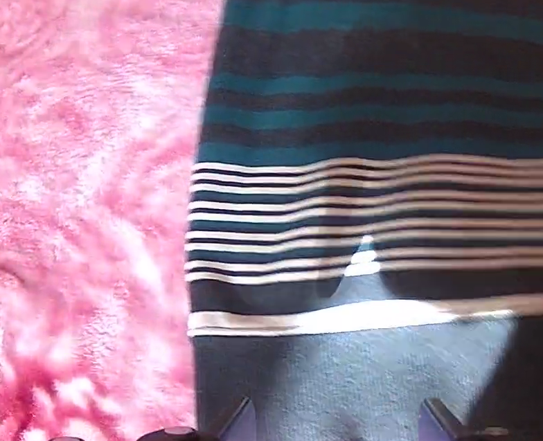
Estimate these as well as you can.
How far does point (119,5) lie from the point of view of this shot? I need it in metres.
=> 0.346 metres
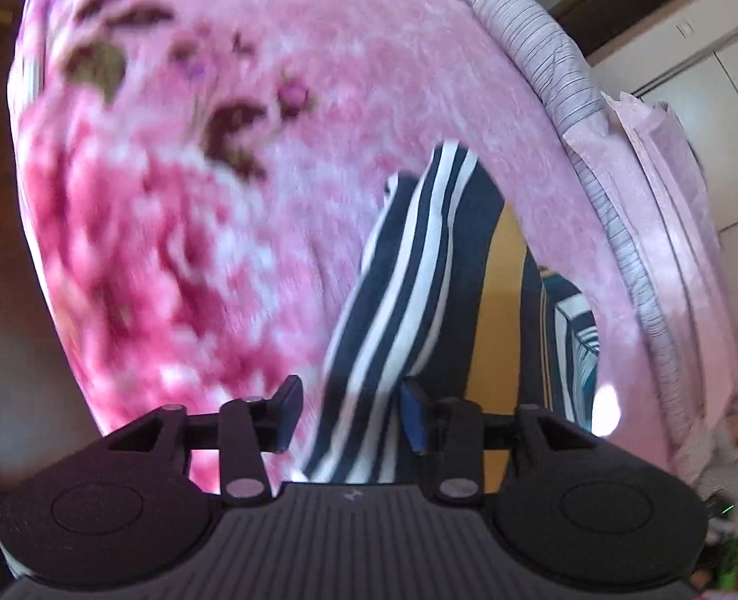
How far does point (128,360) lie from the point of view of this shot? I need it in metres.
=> 0.133 metres
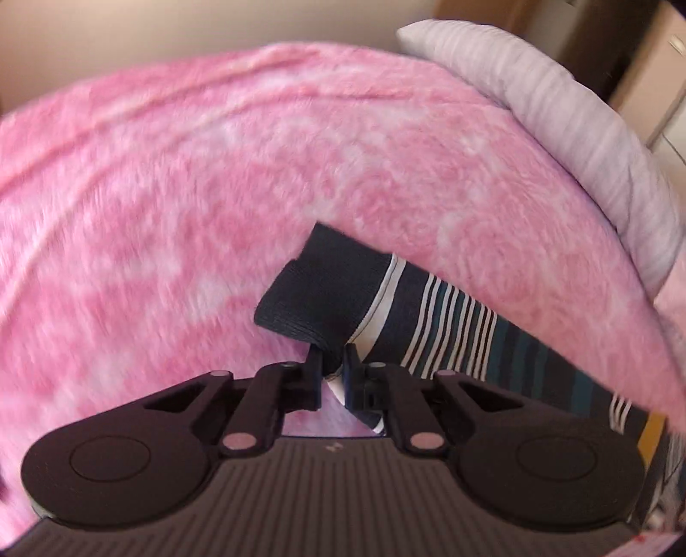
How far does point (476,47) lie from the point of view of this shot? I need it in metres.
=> 0.411 metres
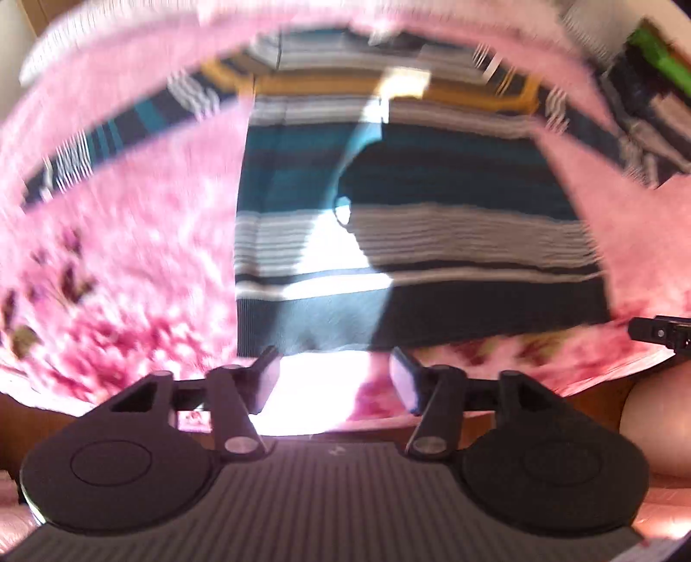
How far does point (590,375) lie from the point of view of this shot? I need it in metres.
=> 0.279 metres
